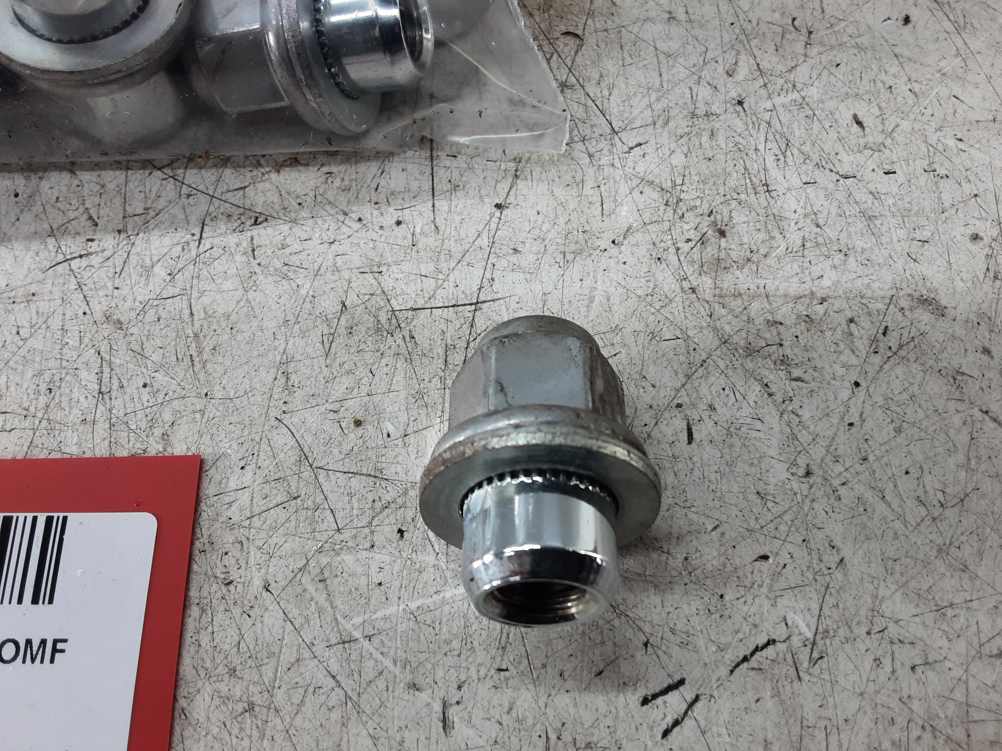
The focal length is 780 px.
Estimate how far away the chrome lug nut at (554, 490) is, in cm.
10.3
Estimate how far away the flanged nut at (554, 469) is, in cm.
10.3
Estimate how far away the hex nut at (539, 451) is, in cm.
10.3
